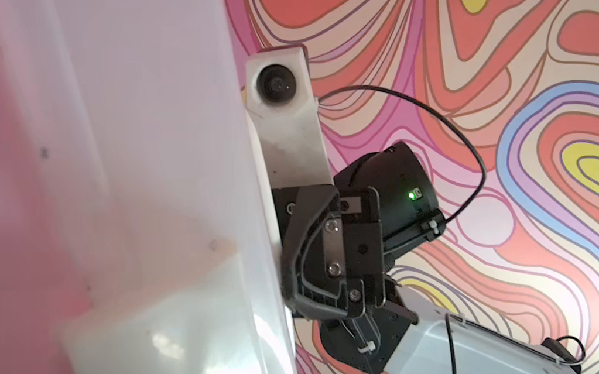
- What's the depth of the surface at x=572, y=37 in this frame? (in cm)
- Approx. 66.1 cm
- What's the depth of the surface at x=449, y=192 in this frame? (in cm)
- Approx. 69.5 cm
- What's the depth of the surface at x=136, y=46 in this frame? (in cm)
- Approx. 8.4 cm
